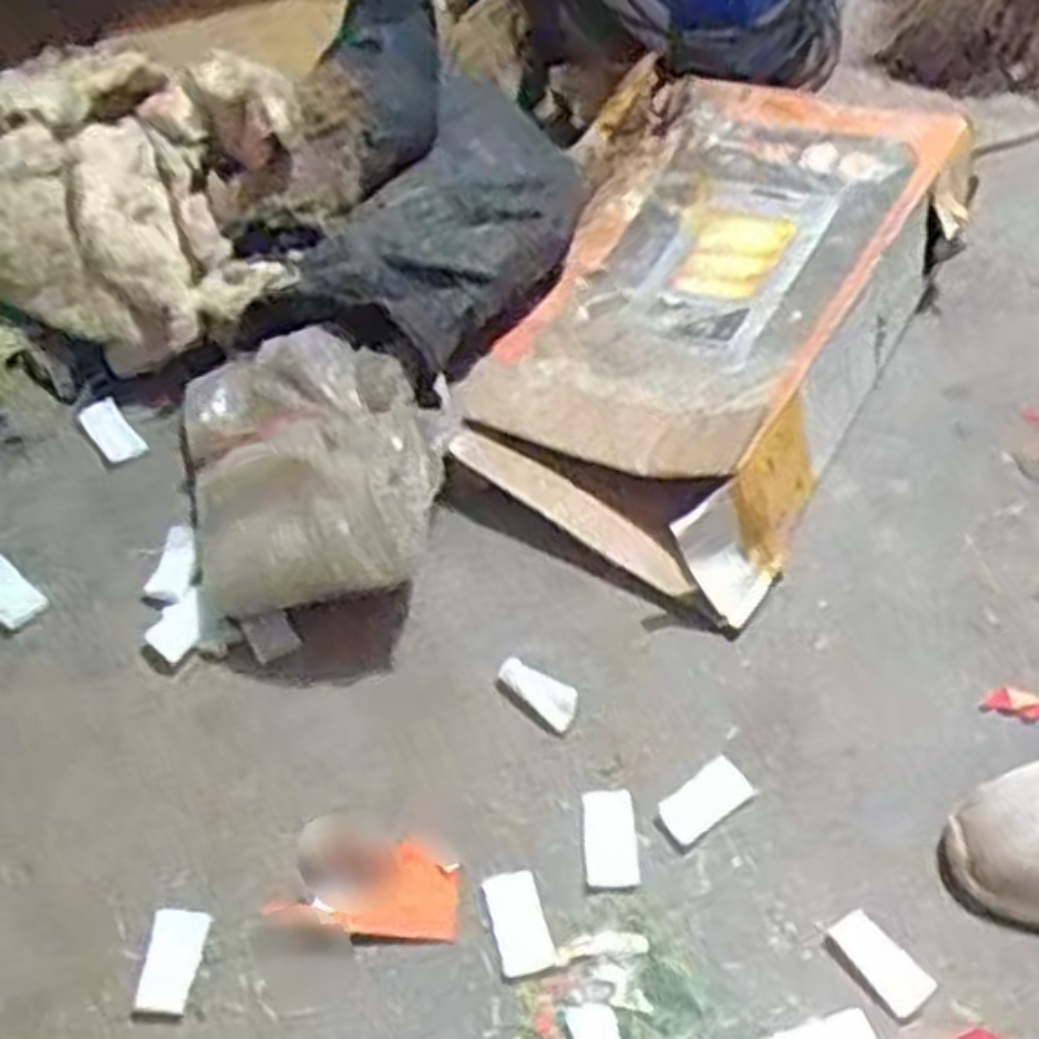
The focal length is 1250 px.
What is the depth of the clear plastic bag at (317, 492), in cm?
102.0
